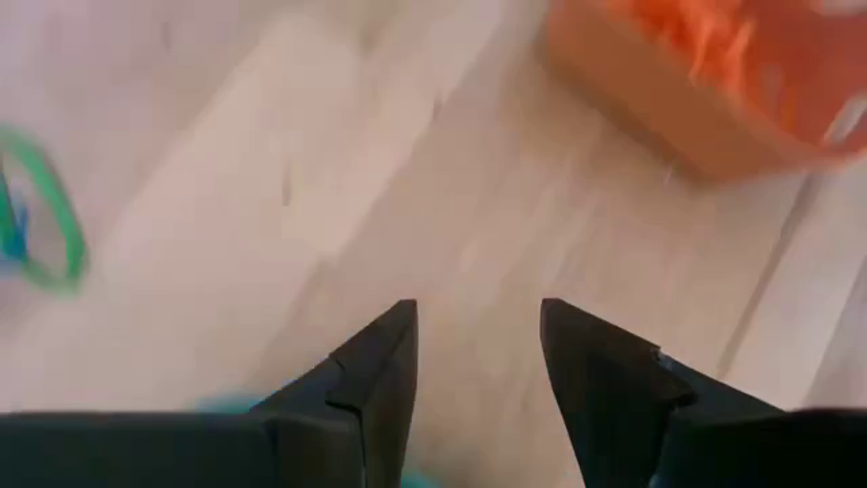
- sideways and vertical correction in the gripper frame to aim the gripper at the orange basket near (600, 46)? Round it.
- 0.06 metres to the right / 0.07 metres up
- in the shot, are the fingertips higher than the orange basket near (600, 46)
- no
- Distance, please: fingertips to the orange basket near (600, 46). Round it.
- ~0.15 metres
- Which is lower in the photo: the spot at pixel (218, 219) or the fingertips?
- the fingertips
